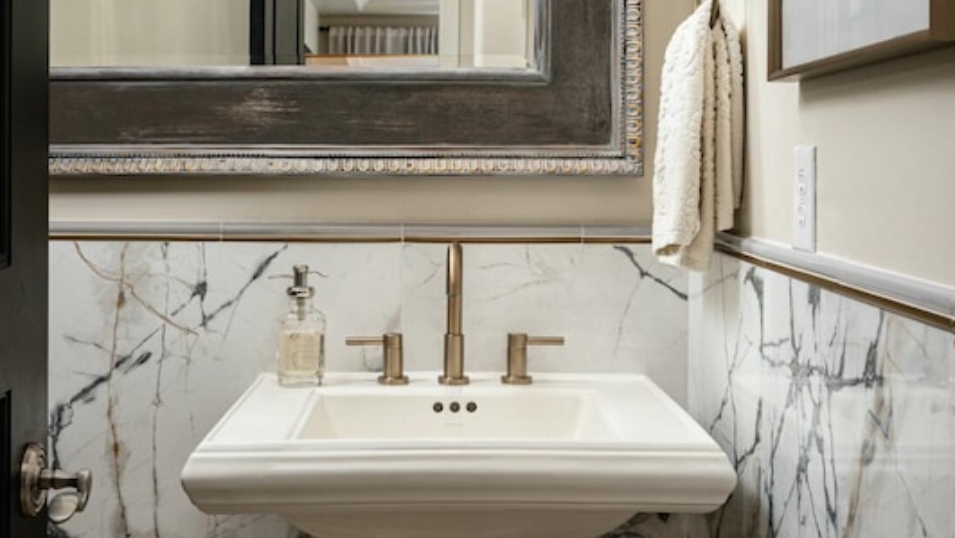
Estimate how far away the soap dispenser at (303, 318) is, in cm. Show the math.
Edges: (300, 264), (300, 387)
Real span ≈ 18.6 cm
Span in the image = 387 − 264 = 123 px
Focal length ≈ 1170 px
Depth = focal length × real span ÷ span in the image = 1170 × 18.6 ÷ 123 = 176.9 cm
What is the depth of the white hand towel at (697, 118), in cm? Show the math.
Edges: (703, 1), (697, 271)
Real span ≈ 37.1 cm
Span in the image = √((703 − 697)² + (271 − 1)²) = 270 px
Depth = focal length × real span ÷ span in the image = 1170 × 37.1 ÷ 270 = 160.8 cm
